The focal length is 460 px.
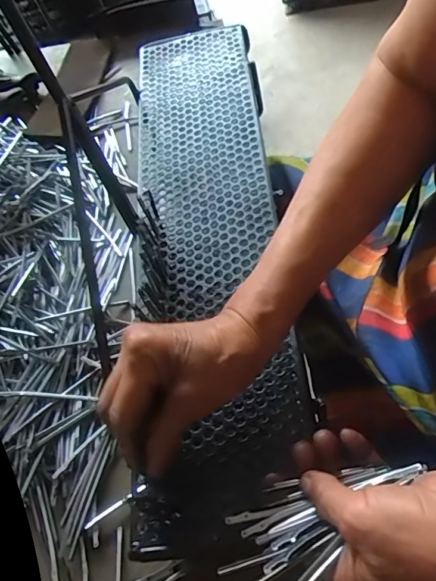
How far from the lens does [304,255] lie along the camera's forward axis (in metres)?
0.313

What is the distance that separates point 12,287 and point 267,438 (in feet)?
1.184

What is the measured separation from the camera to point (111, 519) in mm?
419

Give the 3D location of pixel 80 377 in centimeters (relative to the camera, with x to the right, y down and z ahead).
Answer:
(-14.5, 9.2, 49.0)

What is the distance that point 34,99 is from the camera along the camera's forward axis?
0.735 m

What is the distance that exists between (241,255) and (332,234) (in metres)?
0.132

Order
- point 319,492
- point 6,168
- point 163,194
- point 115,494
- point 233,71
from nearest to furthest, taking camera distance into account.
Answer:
point 319,492
point 115,494
point 163,194
point 233,71
point 6,168

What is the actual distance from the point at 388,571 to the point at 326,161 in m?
0.250

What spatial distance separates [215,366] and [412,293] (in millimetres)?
165

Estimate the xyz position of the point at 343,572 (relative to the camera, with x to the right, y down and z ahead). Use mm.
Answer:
(67, 150, 248)

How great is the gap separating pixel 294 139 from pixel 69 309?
99.2 centimetres

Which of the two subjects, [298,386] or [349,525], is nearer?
[349,525]

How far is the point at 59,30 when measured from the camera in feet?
4.781

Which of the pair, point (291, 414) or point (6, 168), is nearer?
point (291, 414)

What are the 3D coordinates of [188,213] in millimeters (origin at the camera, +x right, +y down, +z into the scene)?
(-30, -79, 478)

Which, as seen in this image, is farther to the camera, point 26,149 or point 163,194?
point 26,149

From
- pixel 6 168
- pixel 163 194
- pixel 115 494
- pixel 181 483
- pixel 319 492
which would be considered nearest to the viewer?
pixel 319 492

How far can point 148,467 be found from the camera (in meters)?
0.292

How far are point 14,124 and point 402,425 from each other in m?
0.687

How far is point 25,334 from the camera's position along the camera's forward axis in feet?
1.712

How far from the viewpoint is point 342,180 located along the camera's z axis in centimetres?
31.0

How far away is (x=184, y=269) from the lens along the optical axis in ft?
1.447

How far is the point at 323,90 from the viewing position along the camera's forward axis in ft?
4.589
